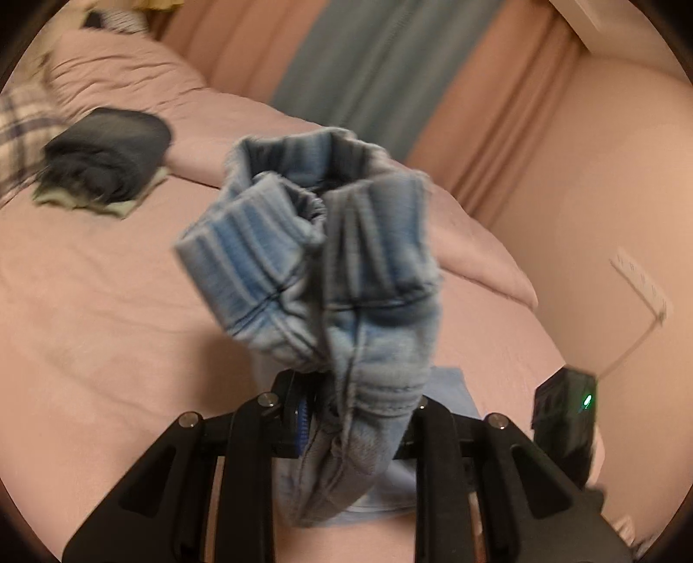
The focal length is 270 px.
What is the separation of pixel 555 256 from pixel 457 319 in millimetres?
1069

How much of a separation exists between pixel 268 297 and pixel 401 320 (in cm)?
4.1

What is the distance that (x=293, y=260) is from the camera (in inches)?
3.21

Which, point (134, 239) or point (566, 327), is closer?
point (134, 239)

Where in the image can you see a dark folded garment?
(108, 152)

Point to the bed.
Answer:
(108, 303)

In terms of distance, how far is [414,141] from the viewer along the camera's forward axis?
1.188 metres

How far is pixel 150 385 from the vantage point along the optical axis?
0.166m

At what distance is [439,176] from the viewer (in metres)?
1.344

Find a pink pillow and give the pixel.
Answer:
(243,126)

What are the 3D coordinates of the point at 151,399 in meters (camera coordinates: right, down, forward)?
(-0.155, 0.093, 0.158)

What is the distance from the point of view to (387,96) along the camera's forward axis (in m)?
1.019

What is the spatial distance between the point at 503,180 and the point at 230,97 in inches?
61.51

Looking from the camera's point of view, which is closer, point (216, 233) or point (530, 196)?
point (216, 233)

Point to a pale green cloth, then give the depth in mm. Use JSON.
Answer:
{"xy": [130, 204], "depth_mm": 289}

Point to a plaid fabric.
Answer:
(22, 130)

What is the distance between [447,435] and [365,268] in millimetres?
53

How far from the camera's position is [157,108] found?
48.6 centimetres

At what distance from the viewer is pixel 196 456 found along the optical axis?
0.180ft

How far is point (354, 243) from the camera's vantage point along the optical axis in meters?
0.070

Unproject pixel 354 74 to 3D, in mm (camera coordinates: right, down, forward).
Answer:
(43, -931, 926)

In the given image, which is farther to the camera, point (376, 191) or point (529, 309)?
point (529, 309)
